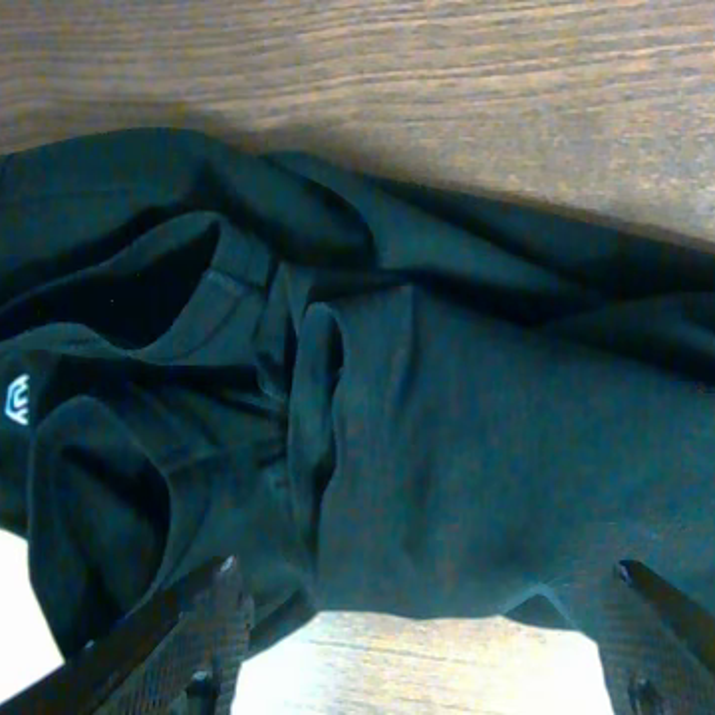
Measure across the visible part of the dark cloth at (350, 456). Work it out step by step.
Real span ≈ 17.4 cm
Opposite edges: (314, 613), (414, 187)
Span in pixels = √((414 - 314)² + (613 - 187)²) = 438 px
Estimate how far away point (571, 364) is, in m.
0.21
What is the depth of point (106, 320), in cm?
23.5
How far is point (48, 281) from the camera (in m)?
0.25
